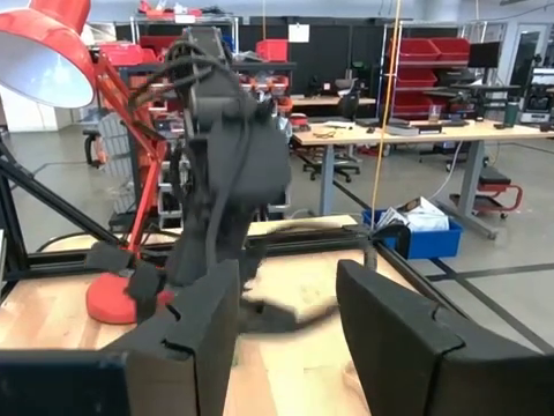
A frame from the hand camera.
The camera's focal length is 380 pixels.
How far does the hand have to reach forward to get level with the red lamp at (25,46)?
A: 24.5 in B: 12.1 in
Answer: B
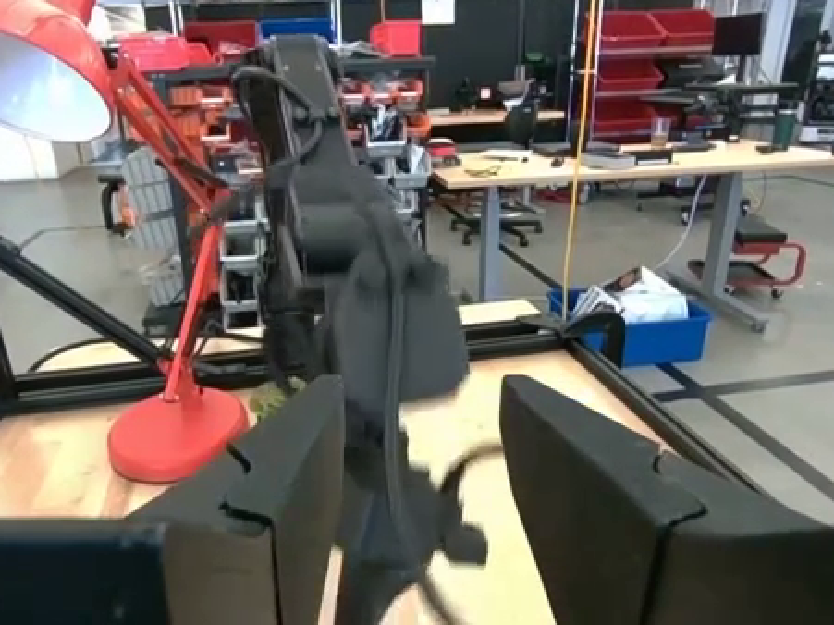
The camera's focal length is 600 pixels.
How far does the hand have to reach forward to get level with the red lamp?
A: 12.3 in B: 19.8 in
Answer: A
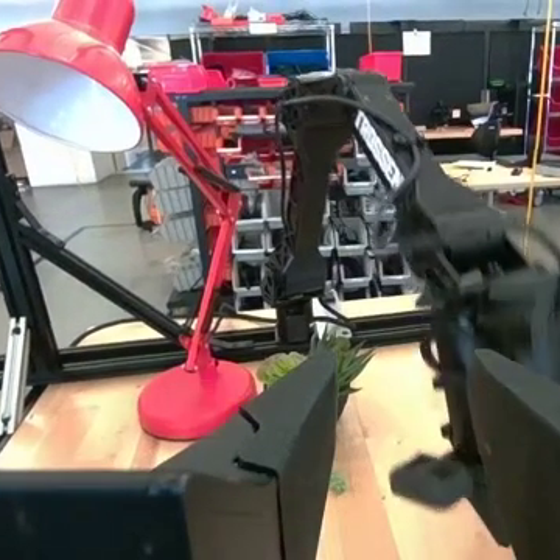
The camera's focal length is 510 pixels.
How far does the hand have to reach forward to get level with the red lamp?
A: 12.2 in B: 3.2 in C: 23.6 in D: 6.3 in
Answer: A
